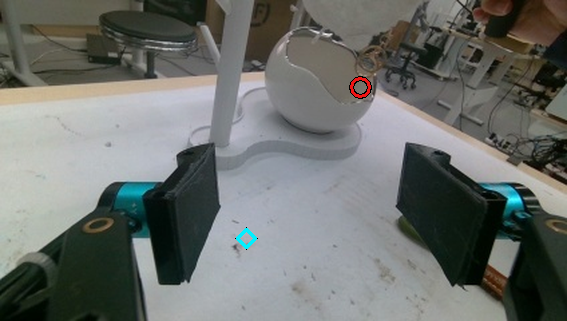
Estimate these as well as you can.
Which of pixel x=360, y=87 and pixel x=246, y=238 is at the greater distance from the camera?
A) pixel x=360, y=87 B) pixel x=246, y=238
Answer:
A)
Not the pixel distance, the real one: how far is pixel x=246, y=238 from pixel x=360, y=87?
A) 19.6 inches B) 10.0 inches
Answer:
B)
